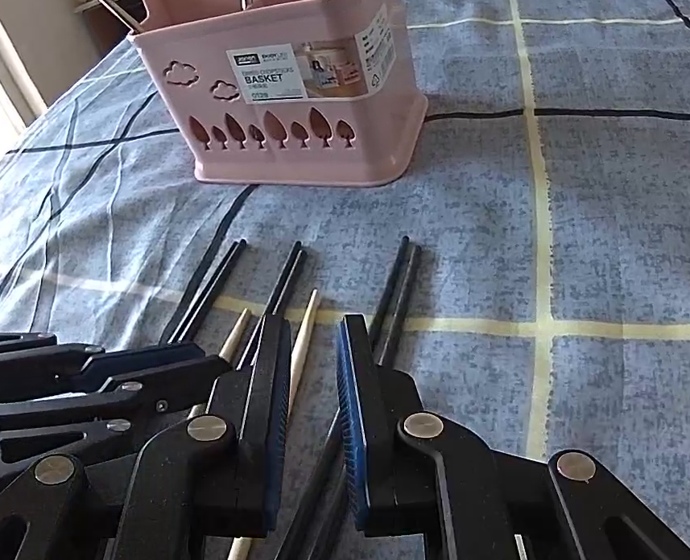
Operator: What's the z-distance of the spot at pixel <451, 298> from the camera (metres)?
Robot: 0.206 metres.
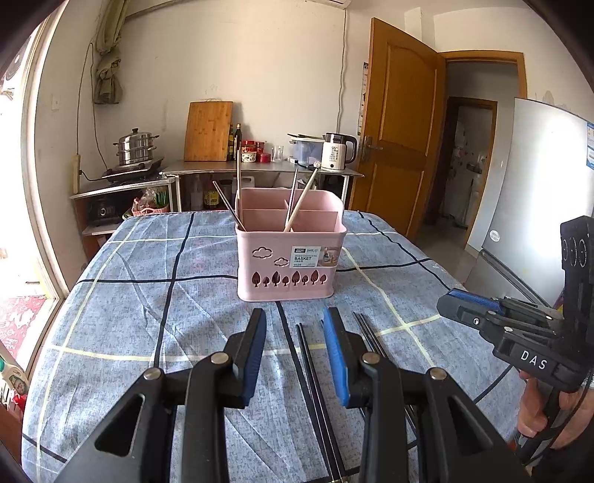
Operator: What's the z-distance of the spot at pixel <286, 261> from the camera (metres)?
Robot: 0.304 metres.
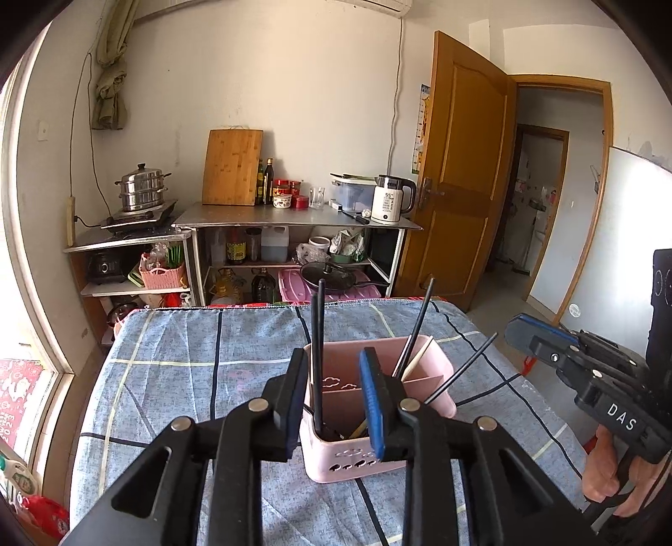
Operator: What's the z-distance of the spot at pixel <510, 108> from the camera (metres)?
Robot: 1.119 metres.
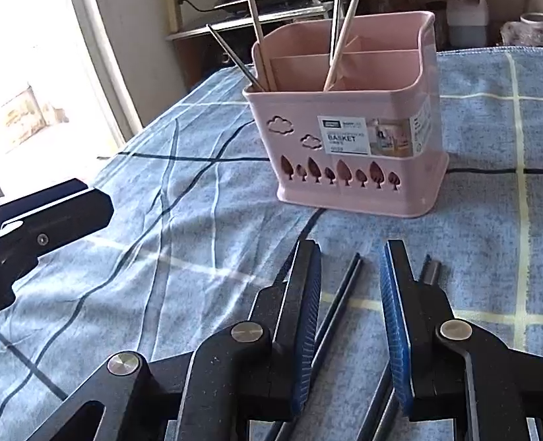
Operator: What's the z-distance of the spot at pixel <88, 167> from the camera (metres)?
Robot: 2.373 metres.
